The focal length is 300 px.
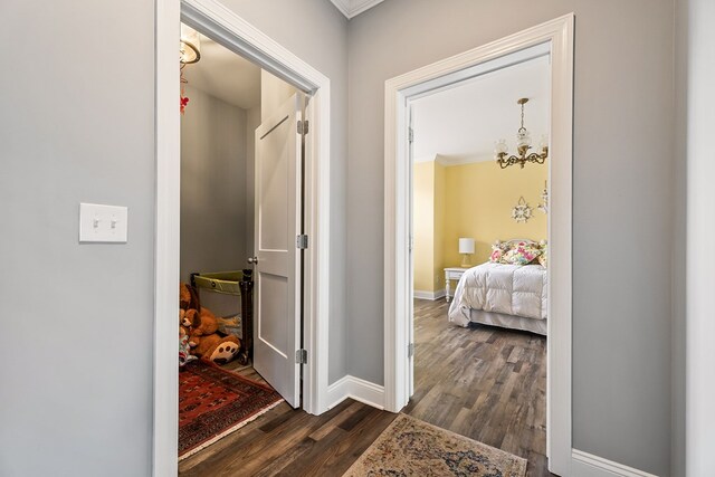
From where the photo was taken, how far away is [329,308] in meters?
1.93

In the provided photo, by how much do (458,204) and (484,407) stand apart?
15.5ft

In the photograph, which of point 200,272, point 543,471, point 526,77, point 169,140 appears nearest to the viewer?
point 169,140

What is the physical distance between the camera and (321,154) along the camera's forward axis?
1848 millimetres

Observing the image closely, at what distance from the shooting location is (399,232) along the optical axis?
1890mm

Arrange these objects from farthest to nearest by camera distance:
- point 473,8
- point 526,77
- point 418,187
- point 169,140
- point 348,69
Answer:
point 418,187, point 526,77, point 348,69, point 473,8, point 169,140

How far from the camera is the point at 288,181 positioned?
1968mm

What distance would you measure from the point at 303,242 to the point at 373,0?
1653mm

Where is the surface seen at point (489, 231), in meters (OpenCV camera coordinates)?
(2.55, -0.13, 5.80)

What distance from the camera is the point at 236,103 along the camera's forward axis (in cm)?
388

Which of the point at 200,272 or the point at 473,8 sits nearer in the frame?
the point at 473,8

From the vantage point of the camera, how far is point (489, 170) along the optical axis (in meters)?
5.78

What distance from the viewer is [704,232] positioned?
894 millimetres

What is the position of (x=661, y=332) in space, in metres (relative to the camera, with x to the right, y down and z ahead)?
(1.19, 0.37, 1.18)

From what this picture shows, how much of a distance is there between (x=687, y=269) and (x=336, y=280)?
1.60 metres

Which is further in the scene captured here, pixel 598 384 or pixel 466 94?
pixel 466 94

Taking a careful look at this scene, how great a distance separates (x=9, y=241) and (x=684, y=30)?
85.8 inches

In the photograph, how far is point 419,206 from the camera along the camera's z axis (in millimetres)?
5871

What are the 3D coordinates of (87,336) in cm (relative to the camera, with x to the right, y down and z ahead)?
(-85, 31, 94)

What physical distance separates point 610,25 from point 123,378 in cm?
234

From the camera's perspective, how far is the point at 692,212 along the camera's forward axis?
3.16 ft

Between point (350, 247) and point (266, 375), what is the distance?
115 centimetres

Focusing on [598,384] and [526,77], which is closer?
[598,384]
